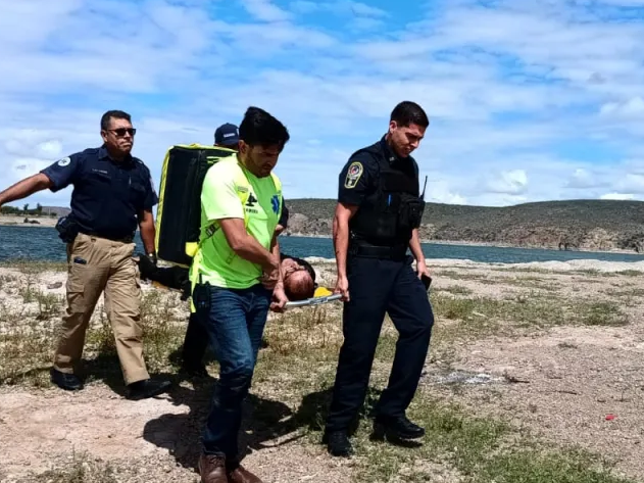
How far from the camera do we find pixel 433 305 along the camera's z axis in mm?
14023

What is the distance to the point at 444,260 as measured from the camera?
32.3 meters

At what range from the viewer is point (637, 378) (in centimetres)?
849

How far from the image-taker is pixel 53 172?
21.7 ft

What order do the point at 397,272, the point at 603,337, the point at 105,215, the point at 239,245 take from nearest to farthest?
the point at 239,245, the point at 397,272, the point at 105,215, the point at 603,337

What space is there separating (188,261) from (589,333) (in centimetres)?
711

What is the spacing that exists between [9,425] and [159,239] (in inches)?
97.7

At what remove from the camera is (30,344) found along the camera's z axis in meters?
8.72

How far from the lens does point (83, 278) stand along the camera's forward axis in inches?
271

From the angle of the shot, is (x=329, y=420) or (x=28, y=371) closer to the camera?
(x=329, y=420)

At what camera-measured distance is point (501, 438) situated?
240 inches

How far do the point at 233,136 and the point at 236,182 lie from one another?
10.9ft

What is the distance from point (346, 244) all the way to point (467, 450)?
1.83 meters

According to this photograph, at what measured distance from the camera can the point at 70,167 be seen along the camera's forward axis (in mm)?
6724

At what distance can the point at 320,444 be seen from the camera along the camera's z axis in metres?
5.86

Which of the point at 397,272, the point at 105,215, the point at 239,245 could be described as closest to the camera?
the point at 239,245

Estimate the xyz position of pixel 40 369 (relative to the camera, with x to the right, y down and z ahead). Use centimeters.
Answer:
(-279, 126, 769)

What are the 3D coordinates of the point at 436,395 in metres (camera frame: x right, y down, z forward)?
(1.16, 1.54, 7.46)

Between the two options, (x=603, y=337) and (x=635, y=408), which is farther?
(x=603, y=337)

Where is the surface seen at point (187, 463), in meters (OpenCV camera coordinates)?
(-0.95, 1.57, 5.45)

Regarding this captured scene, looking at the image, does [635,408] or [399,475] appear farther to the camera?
[635,408]

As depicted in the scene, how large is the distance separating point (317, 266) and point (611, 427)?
1757cm

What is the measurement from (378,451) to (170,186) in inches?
146
